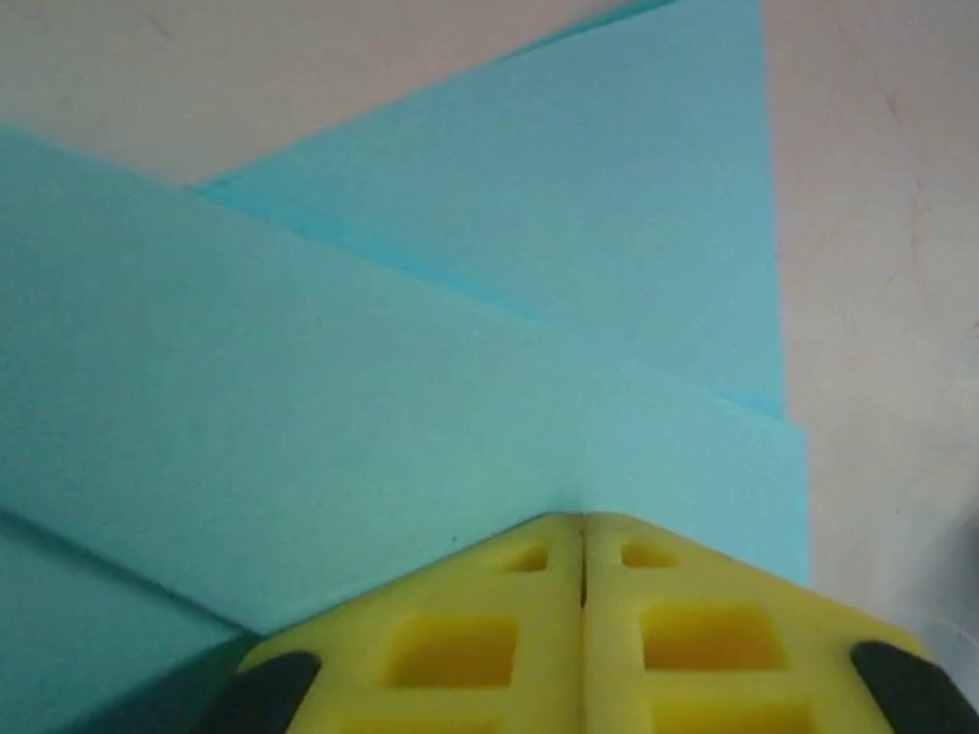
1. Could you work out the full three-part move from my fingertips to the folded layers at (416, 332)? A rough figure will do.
Left 1 cm, up 3 cm, back 1 cm.
